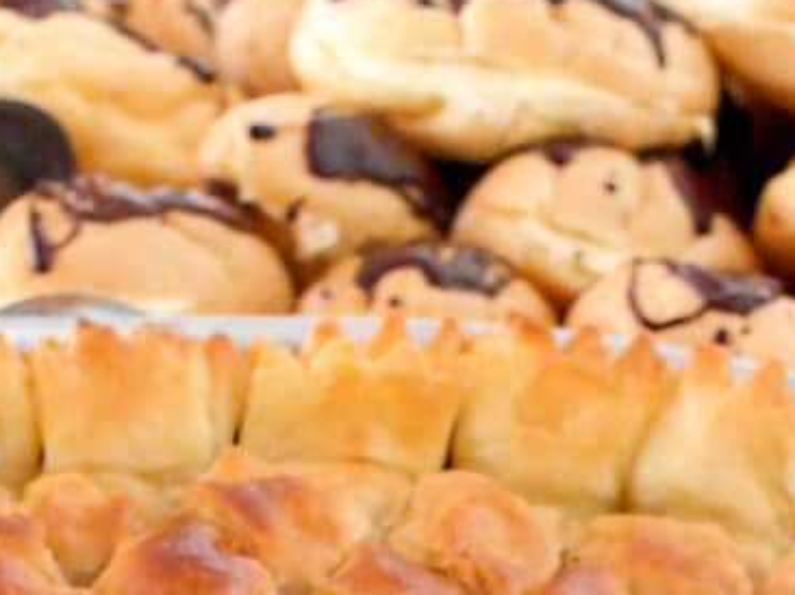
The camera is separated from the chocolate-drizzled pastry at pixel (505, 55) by 93.2 cm.
